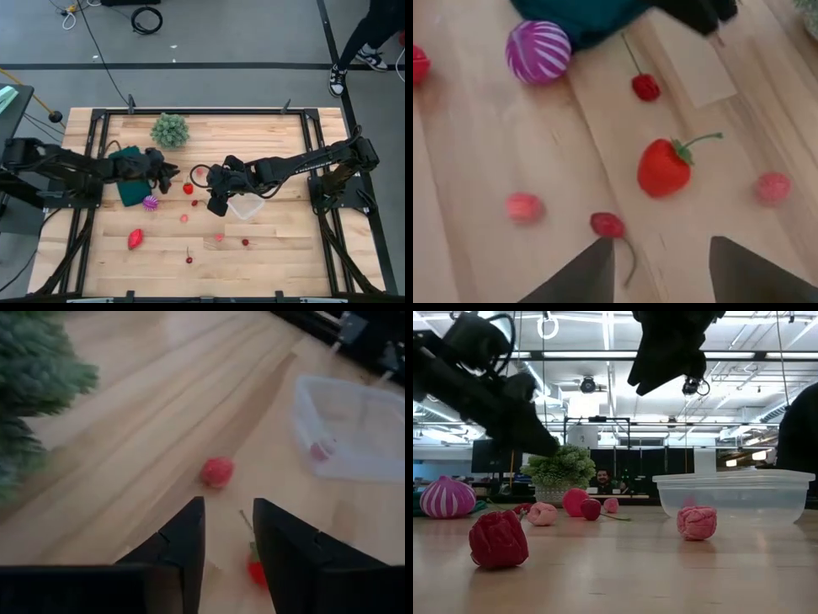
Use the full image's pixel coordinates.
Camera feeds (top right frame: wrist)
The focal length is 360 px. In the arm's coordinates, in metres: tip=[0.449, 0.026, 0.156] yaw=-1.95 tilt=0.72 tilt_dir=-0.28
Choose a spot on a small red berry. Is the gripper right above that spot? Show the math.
Small red berry: at (609, 225)
Where the gripper would land: (667, 290)
Offset right in the image ≈ -0.042 m
Offset up in the image ≈ 0.045 m
Image right, in the arm's axes = (cos(yaw), sin(yaw)) = (cos(-1.95), sin(-1.95)) = (-0.370, -0.929)
Image up, in the arm's axes = (-sin(yaw), cos(yaw)) = (0.929, -0.370)
Move = offset right * image right + offset up * image up = -0.042 * (-0.370, -0.929) + 0.045 * (0.929, -0.370) = (0.057, 0.022) m
New position = tip + move = (0.449, 0.026) + (0.057, 0.022) = (0.506, 0.048) m
Length of the move = sqrt(0.057^2 + 0.022^2) = 0.061 m
Lined up (within 0.02 m)? 0.061 >= 0.02, so no
